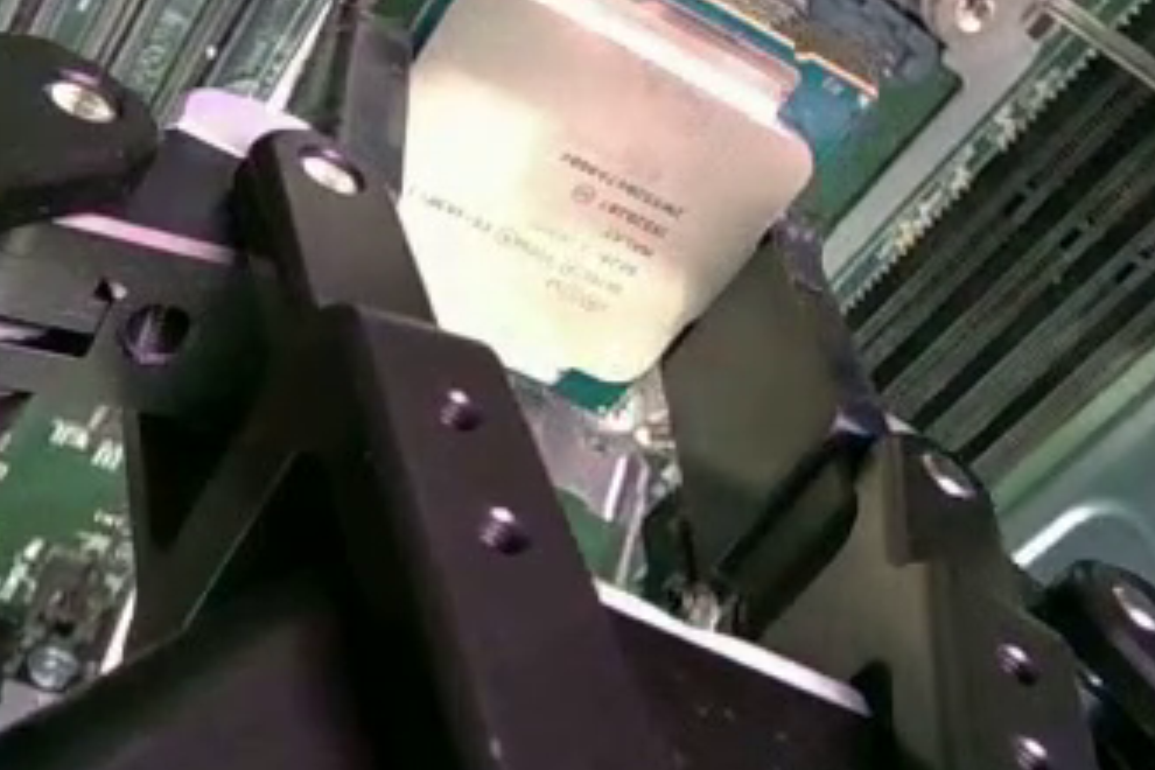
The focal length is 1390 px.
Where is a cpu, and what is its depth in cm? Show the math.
Pixel: (607, 166)
Edges: (413, 58), (743, 256)
Size in pixels = sqrt((743 - 413)^2 + (256 - 58)^2) = 385 px
Physical size: about 4.2 cm
Distance = focal length * physical size / size in pixels = 1390 * 4.2 / 385 = 15.2 cm
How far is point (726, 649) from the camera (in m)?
0.09
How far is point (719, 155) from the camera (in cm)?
14.5
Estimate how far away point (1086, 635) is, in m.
0.11
